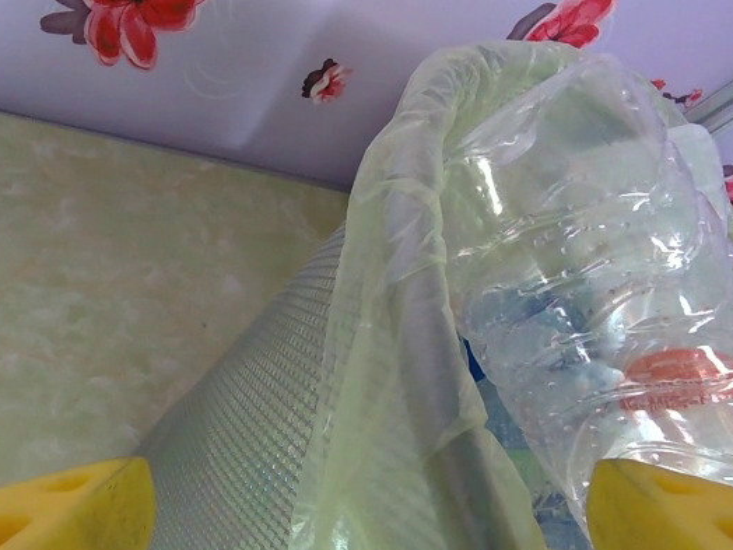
- Please report the distance between the lens and the point at <314, 97>. Answer in a sentence.
- It's about 45.6 centimeters away.
- Distance between the point at <314, 97> and the point at <179, 16> please
Tell me briefly.
- About 12.7 centimeters.
- depth check: the point at <449, 21> vs the point at <179, 16>, which is farther
Answer in a sentence.
- The farther one is the point at <449, 21>.
- nearer the camera? the point at <114, 343> or the point at <133, 84>
Tell me briefly.
- Should be the point at <114, 343>.
- quick q: the point at <0, 452> under 48 centimeters from the cam? Reply YES or NO.
- YES
- Distance of the point at <329, 154> from the lens? Tell me briefly.
- About 52.4 centimeters from the camera.
